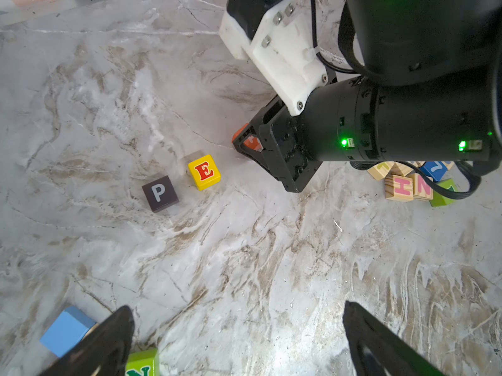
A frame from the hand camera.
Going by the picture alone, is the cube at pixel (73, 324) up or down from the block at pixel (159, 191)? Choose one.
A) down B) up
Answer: A)
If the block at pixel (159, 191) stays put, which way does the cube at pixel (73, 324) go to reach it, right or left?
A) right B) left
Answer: A)
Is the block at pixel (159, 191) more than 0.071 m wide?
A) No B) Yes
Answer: A)
